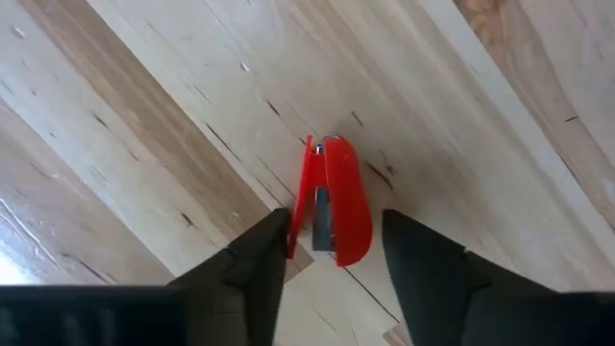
The direct distance between the wooden table at 461,125 and the point at 482,204 works out to 1 in.
From where the picture was taken, the wooden table at 461,125 is about 4 in away.
The point at 304,75 has a depth from the camera of 4 in.
The red stapler at 332,200 lies at roughly 4 in from the camera.
The point at 156,150 sits 4 in from the camera.
The camera is separated from the point at 14,50 by 4 in.
